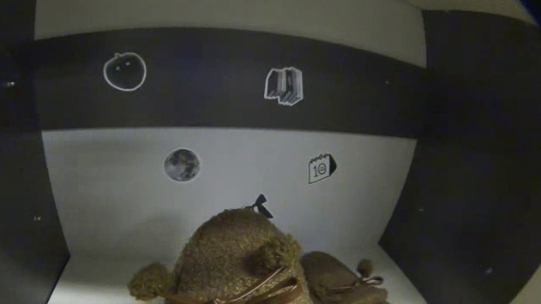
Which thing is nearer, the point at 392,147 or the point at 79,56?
the point at 79,56

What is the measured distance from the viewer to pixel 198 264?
0.12 m

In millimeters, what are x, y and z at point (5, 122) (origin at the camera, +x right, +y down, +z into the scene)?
(-220, -38, 152)

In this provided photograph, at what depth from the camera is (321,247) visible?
0.41 meters

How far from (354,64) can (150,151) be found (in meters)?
0.27

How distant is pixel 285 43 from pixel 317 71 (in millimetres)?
51

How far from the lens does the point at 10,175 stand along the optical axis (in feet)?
0.52

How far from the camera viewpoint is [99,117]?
0.790 feet

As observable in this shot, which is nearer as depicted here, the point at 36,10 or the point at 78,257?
the point at 36,10

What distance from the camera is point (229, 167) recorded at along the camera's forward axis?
1.012 ft

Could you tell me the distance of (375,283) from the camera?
9.54 inches

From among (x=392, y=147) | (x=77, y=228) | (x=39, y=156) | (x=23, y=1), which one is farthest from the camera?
(x=392, y=147)

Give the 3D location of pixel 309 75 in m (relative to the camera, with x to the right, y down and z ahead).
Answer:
(0.050, -0.097, 0.303)

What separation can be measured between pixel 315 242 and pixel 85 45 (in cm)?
41.9

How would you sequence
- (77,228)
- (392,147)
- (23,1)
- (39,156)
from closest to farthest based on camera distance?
1. (23,1)
2. (39,156)
3. (77,228)
4. (392,147)

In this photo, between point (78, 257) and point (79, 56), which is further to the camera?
point (78, 257)

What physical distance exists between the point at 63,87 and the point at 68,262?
266 mm

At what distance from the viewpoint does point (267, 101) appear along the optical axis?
0.30 meters

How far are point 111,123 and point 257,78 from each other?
0.540ft

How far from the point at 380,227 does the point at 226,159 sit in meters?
0.30

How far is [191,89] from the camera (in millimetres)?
266

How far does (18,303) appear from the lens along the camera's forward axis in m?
0.13

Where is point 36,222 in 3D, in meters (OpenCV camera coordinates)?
(-0.238, 0.082, 0.199)
